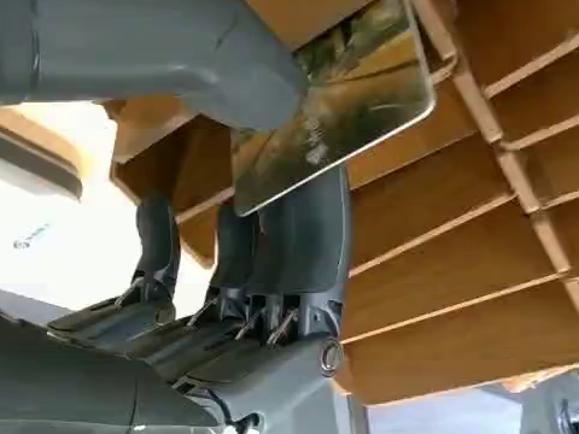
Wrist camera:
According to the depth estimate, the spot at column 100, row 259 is 15.0 inches from the camera.
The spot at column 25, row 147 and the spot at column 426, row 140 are 8.1 inches apart.
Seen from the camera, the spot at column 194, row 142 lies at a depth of 7.1 inches.
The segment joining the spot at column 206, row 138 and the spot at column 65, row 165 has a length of 5.5 inches.
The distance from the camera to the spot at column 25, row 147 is 10.5 inches.
